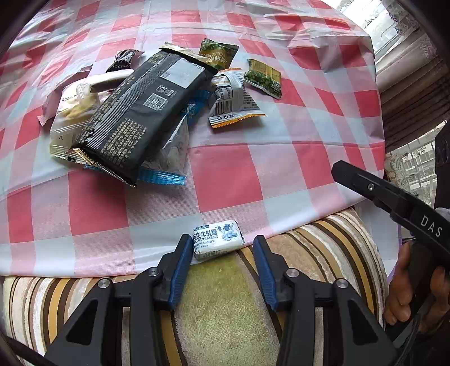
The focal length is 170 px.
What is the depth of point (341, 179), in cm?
12.1
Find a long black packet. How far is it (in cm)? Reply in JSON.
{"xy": [125, 130], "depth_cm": 9.7}
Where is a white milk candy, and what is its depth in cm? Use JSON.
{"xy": [221, 238], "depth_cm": 11.5}
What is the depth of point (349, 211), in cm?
18.3
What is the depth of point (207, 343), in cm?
6.7
